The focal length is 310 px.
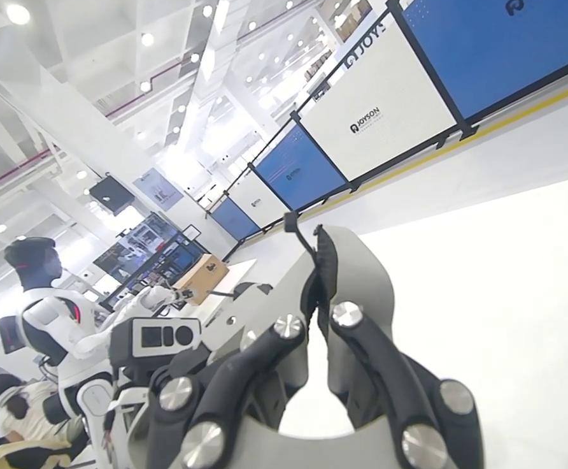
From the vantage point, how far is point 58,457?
2382 mm

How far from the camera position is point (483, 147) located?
1819 millimetres

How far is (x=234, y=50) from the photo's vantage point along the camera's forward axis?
5.895 meters

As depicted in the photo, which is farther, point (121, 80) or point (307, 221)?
point (121, 80)

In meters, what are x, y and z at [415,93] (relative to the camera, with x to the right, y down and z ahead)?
(1.062, -1.106, 2.197)

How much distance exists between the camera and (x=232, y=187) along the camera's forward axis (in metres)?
4.782

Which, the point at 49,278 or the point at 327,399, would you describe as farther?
the point at 49,278

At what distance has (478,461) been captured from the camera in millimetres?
52

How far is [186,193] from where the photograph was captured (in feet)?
19.179

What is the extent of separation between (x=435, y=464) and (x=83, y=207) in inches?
266.70

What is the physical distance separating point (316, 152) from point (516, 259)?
9.969ft

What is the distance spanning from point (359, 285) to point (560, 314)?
0.299 metres

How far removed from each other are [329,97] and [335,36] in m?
3.945

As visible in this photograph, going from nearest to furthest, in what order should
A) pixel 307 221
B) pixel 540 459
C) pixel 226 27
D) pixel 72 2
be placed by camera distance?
1. pixel 540 459
2. pixel 307 221
3. pixel 72 2
4. pixel 226 27

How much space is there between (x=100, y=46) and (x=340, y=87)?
4596 millimetres

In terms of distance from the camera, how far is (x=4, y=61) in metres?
4.326

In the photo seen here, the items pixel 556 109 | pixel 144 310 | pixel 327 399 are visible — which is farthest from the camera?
pixel 556 109

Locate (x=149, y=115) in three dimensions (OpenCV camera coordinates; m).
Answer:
(-2.487, -2.266, 6.092)

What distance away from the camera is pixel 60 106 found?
17.050 ft

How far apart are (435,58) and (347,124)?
3.010 ft

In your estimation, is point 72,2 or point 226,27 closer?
point 72,2

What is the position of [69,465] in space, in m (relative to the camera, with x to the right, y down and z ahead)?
(-1.715, 1.888, 2.465)

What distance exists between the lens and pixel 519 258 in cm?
32.7
